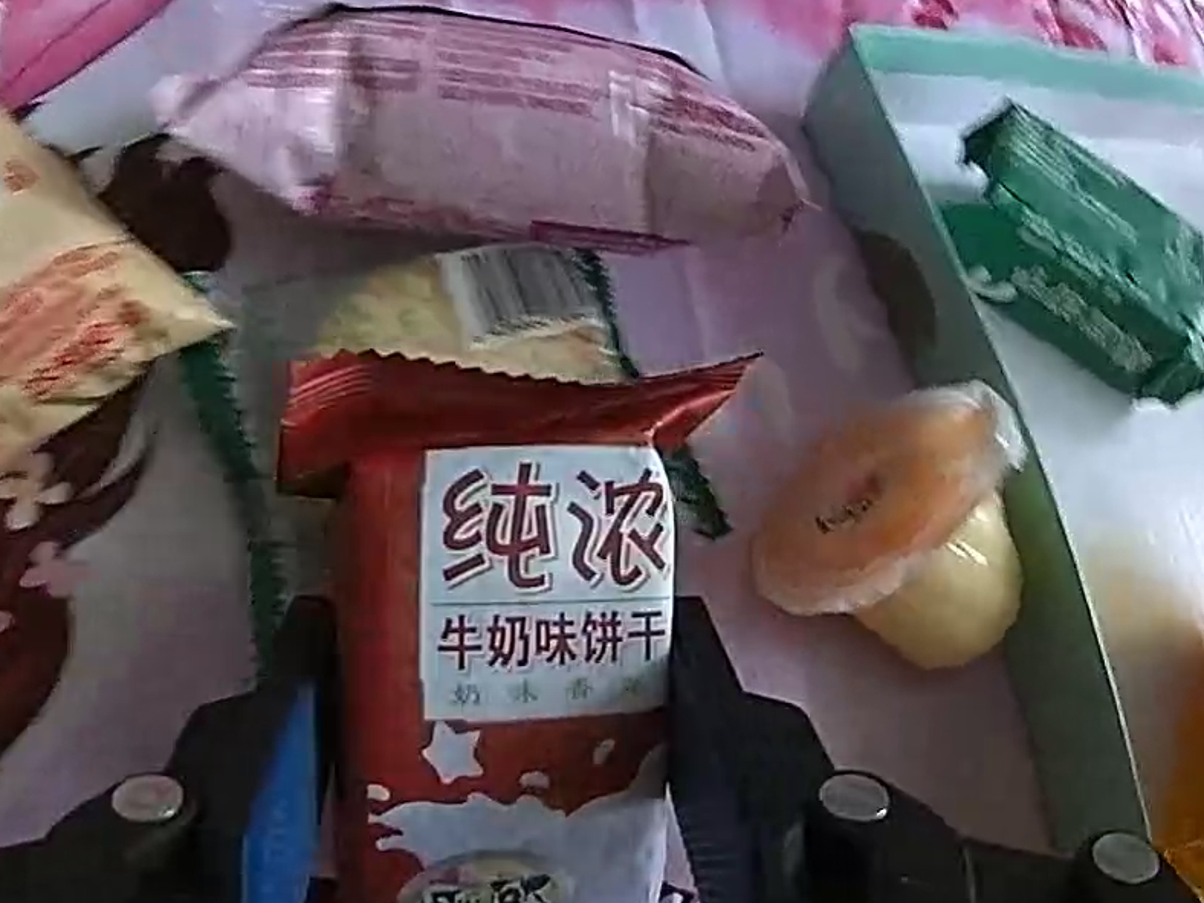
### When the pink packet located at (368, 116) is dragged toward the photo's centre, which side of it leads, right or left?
Right.

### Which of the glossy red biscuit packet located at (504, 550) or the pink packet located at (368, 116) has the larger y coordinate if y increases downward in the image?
The glossy red biscuit packet.

